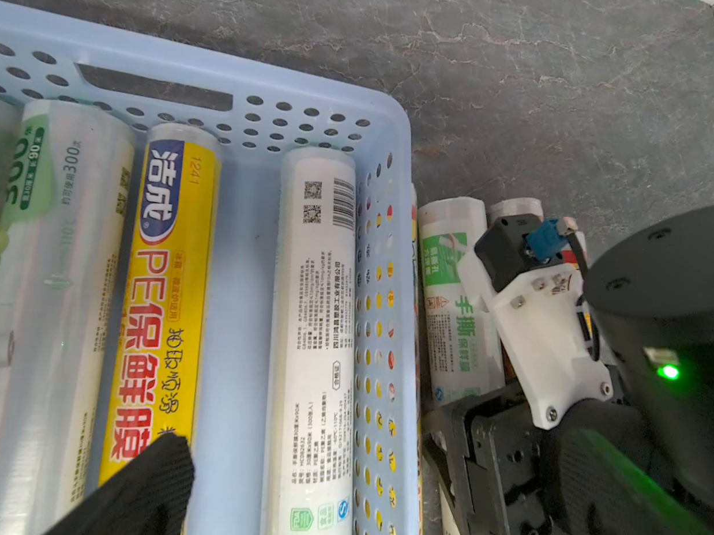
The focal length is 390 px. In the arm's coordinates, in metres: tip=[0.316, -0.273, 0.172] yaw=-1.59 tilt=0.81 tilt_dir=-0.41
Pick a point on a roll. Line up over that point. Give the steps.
Roll: pixel (309, 425)
Spot straight below the gripper: (286, 402)
Offset right in the picture ≈ 0.011 m
Offset up in the picture ≈ -0.011 m
Picture right, in the arm's axes = (cos(yaw), sin(yaw)) = (cos(-1.59), sin(-1.59)) = (-0.019, -1.000)
Picture up, in the arm's axes = (-sin(yaw), cos(yaw)) = (1.000, -0.019)
Move = offset right · picture right + offset up · picture up = 0.011 · (-0.019, -1.000) + (-0.011) · (1.000, -0.019) = (-0.011, -0.011) m
Goal = tip + move = (0.316, -0.273) + (-0.011, -0.011) = (0.305, -0.284) m
Length of the move = √((-0.011)² + (-0.011)²) = 0.016 m
Lined up before the move (within 0.02 m)? 0.016 < 0.02, so yes
